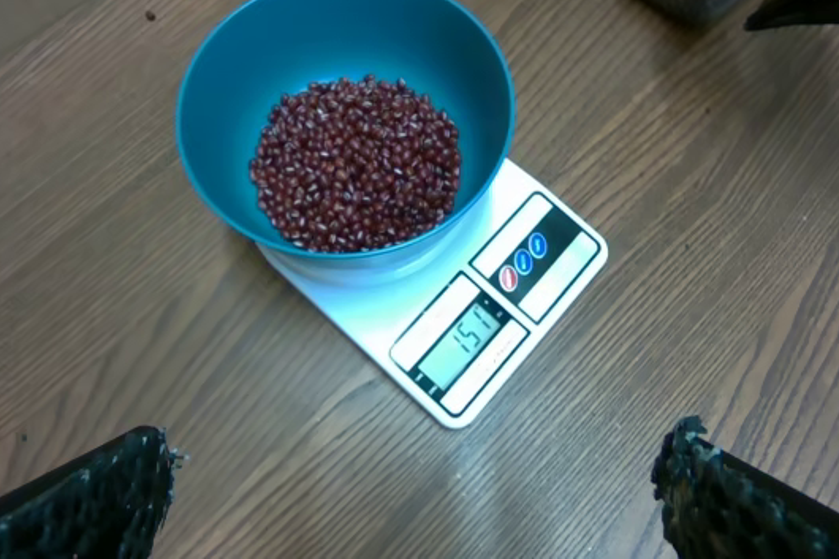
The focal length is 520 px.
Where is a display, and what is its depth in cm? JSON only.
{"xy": [463, 342], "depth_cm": 30.0}
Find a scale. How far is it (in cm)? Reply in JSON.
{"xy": [448, 312], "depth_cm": 30.3}
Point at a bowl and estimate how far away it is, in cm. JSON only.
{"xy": [304, 35], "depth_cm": 29.8}
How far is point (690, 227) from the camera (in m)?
0.343
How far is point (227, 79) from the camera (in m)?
0.278
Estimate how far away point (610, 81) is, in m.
0.381
